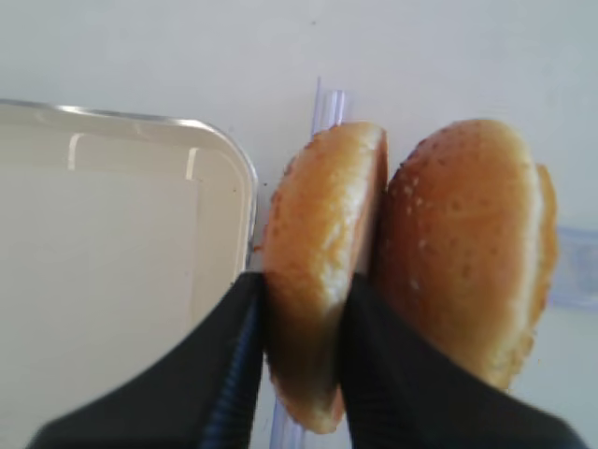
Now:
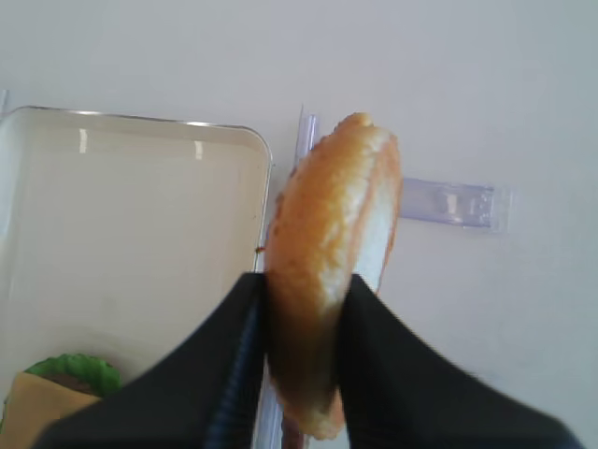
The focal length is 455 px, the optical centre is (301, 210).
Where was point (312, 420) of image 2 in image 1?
moved
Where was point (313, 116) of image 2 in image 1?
[340, 92]
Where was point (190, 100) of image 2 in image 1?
[97, 58]
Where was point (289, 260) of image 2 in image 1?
moved
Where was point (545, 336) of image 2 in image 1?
out of view
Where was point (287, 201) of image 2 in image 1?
moved
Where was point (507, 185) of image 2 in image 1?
out of view
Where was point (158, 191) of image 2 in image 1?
[50, 235]
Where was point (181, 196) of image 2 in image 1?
[92, 247]
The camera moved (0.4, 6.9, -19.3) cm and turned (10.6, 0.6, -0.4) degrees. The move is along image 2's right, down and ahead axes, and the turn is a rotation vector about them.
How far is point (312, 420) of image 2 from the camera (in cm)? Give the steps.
Match in image 1: it moved, so can't triangulate
Depth by eye ≈ 11.5 cm
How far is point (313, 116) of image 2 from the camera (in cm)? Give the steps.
Match in image 1: (340, 92)
Lens distortion: small
Corrected for the turn = (340, 92) rotated by (-10.6, -0.6, 0.4) degrees = (335, 179)
Parallax in y = 179 − 116 = 63 px
Pixels from centre = 179 − 210 = -31 px
Depth = (focal length × move down − pixels from centre × move ahead) ÷ parallax = (455 × 6.9 − (-31) × (-19.3)) ÷ 63 = (3139.5 − 598.3) ÷ 63 = 2541.2 ÷ 63 = 40.3 cm
